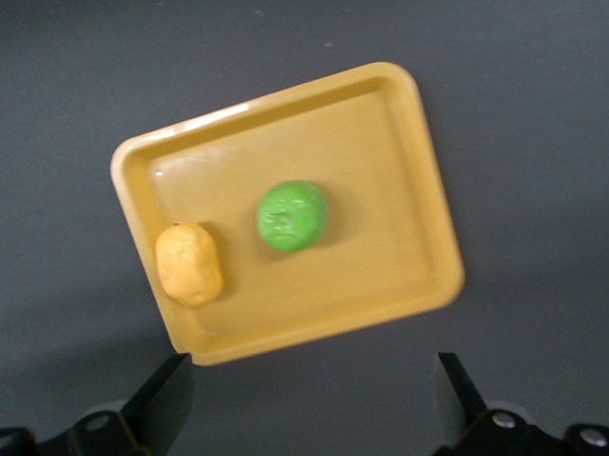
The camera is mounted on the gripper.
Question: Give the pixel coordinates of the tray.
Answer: <384, 179>

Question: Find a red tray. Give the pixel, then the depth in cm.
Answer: I don't see the red tray anywhere in the frame.

